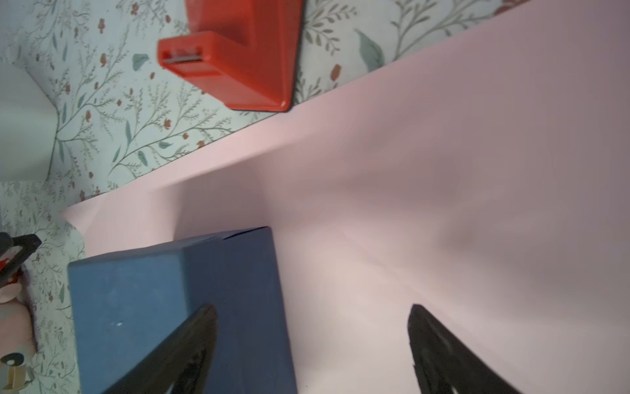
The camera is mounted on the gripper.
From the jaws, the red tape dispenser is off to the left as seen in the photo.
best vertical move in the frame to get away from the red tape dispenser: down
